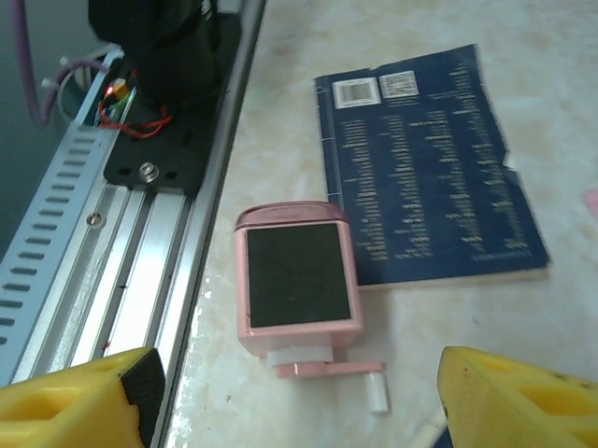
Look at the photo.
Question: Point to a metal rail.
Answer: (121, 233)

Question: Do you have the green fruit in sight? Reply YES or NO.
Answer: NO

